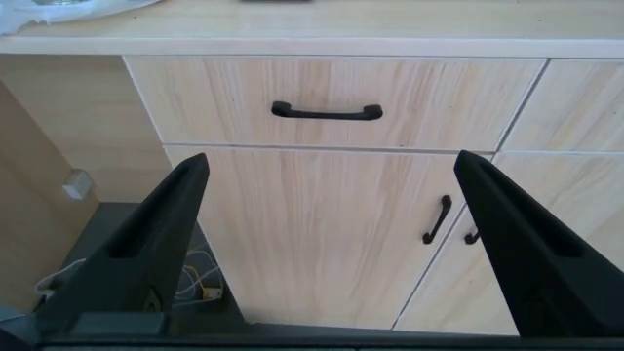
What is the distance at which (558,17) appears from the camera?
0.378 metres

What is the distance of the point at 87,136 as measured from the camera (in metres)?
1.180

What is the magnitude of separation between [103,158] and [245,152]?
1.100 meters

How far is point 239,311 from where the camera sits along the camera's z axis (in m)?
1.107

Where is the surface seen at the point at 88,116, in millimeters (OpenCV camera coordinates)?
(-778, -207, 1103)

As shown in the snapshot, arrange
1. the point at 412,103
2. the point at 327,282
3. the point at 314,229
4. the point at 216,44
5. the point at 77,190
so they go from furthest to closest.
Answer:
the point at 77,190
the point at 327,282
the point at 314,229
the point at 412,103
the point at 216,44

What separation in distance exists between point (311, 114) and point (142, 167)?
3.783 feet

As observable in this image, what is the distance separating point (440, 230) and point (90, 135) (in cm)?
123.2

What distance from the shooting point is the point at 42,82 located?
3.285ft

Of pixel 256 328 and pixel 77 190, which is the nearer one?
pixel 256 328

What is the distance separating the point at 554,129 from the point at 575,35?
0.416 feet

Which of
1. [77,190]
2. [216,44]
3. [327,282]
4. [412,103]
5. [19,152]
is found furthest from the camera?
[77,190]

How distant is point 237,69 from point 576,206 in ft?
2.123

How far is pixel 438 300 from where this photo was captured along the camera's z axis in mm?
869

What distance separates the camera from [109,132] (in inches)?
45.60

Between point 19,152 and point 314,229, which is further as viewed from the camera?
point 19,152

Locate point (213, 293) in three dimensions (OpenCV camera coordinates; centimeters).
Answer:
(-35.0, 42.0, 113.0)

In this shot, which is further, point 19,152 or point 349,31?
point 19,152

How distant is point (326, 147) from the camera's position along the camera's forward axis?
0.454 meters

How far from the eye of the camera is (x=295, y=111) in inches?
15.49

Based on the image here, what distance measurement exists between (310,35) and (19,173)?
4.012 ft

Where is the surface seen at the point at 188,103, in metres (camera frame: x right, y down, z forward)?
(-0.151, -0.088, 0.392)

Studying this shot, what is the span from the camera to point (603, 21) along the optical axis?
1.216 feet
